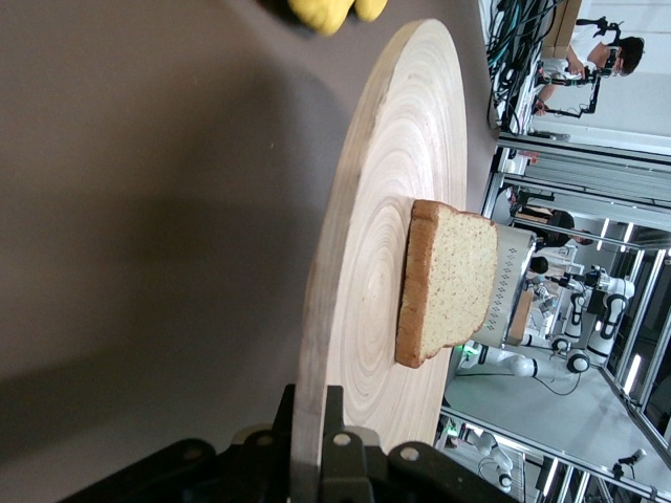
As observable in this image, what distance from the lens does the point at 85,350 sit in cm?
17.1

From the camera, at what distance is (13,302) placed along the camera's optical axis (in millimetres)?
140

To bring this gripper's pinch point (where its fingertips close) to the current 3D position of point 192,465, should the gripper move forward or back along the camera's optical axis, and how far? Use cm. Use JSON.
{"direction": "back", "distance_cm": 5.9}

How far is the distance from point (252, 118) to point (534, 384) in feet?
8.85

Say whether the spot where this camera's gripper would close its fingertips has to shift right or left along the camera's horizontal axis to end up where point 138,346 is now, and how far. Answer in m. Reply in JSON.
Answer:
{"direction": "left", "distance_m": 0.087}

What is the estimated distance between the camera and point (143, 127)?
16.9 centimetres

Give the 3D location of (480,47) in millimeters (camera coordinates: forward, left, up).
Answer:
(742, -261, 384)

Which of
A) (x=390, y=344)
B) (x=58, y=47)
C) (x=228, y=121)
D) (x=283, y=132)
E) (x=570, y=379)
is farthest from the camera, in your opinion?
(x=570, y=379)

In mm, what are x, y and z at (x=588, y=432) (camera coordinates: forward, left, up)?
(2157, -1339, -945)

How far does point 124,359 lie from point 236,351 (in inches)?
3.55

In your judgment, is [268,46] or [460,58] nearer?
[268,46]

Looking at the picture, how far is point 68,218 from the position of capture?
15.1cm

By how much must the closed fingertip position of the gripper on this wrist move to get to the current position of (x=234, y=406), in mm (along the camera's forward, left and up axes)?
(123, 64, -44)

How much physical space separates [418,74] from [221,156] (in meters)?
0.11

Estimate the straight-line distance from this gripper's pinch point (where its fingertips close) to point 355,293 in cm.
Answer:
5.3

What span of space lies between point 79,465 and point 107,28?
184 mm

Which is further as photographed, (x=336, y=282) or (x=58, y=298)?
(x=58, y=298)

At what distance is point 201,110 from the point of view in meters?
0.19

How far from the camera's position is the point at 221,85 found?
20.2 cm

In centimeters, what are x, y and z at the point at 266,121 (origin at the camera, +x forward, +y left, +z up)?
(24.1, 4.3, 8.0)

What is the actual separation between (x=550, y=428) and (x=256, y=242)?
7.741 feet

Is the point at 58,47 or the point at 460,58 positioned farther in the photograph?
the point at 460,58

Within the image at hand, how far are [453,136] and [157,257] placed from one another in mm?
197

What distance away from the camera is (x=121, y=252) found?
174 millimetres

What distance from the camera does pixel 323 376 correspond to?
0.10 meters

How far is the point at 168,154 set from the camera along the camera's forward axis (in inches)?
7.23

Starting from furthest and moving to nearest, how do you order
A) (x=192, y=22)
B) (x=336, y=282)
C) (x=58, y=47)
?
(x=192, y=22) > (x=58, y=47) > (x=336, y=282)
